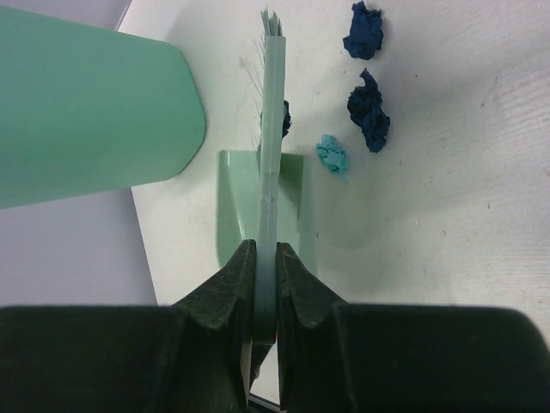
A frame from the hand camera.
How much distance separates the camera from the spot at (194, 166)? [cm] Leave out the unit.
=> 53.3
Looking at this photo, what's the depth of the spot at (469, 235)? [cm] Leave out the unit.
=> 24.2
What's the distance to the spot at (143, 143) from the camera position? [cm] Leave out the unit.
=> 43.3
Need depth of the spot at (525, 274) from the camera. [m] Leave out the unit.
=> 0.220
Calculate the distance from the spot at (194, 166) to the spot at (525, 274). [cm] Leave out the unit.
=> 44.0
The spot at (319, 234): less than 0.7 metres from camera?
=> Yep.
